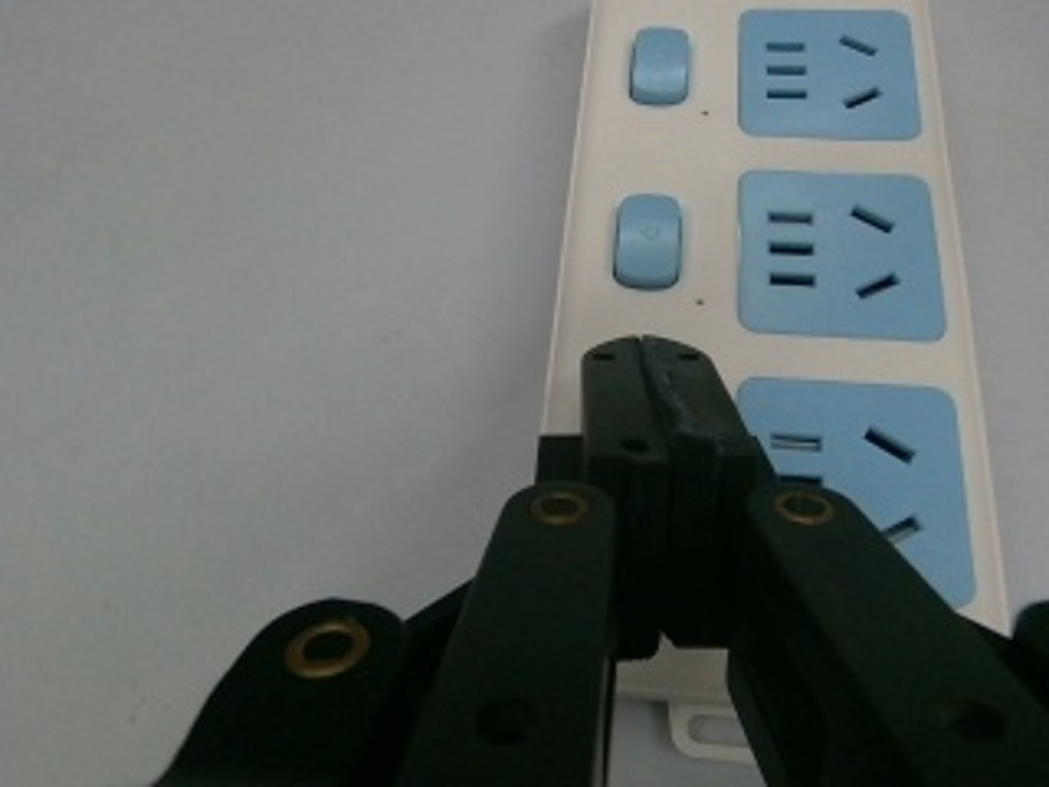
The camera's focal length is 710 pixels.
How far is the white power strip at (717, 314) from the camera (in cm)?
11.9
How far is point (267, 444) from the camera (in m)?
0.147
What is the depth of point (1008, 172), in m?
0.163
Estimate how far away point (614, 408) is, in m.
0.086
